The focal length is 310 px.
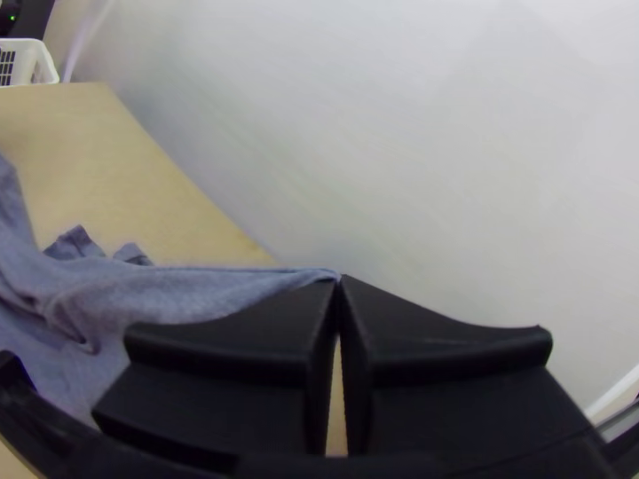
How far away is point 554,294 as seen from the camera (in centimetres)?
41.5

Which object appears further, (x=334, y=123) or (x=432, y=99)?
(x=334, y=123)

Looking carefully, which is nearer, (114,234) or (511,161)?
(114,234)

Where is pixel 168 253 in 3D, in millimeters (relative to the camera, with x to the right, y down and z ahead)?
(-203, 23, 375)

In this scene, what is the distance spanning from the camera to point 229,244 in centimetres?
45.9

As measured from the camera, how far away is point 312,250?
1.825ft

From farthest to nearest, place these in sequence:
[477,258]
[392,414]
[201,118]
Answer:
1. [201,118]
2. [477,258]
3. [392,414]

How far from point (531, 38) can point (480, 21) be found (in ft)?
0.273

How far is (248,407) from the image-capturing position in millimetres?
37

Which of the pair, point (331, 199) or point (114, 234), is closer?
point (114, 234)

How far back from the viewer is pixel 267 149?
1.724 feet

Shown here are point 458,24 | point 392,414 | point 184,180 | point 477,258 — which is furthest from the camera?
point 184,180

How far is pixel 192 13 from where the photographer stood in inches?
18.94

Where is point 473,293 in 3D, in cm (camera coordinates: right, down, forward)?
(26.1, 9.9, 47.2)

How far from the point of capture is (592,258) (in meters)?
0.366

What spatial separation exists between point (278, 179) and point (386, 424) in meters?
0.526

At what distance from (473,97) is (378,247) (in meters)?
0.287

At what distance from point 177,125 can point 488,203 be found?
0.631 meters

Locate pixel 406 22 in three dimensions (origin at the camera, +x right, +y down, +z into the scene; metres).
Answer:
(0.127, -0.324, 0.359)

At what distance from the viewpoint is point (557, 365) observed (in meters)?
0.452

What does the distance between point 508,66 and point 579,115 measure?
137 millimetres

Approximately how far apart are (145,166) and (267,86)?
0.261m

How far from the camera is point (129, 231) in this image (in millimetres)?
357
